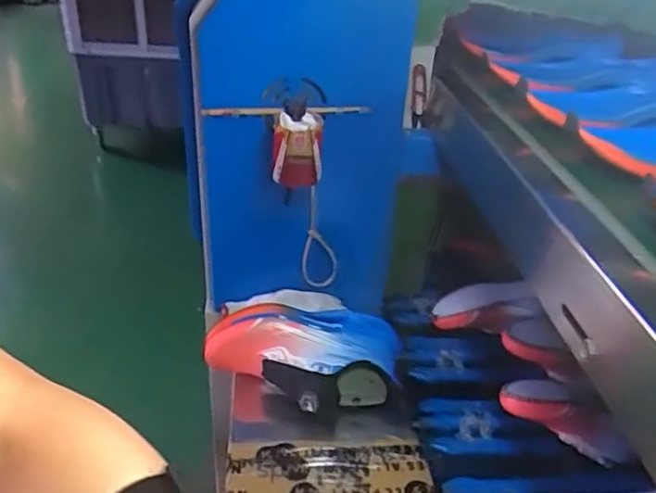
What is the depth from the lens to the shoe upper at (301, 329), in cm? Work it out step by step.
Edges: (206, 334), (398, 340)
Real size across the view ≈ 26.5 cm
Size in the image = √((398 - 206)² + (340 - 334)²) = 192 px
Focal length ≈ 620 px
Depth = focal length × real size / size in the image = 620 × 26.5 / 192 = 85.6 cm
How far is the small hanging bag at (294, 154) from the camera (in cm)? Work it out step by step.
Edges: (307, 111), (304, 187)
Real size across the view ≈ 10.1 cm
Size in the image = √((307 - 304)² + (187 - 111)²) = 76 px
Depth = focal length × real size / size in the image = 620 × 10.1 / 76 = 82.4 cm
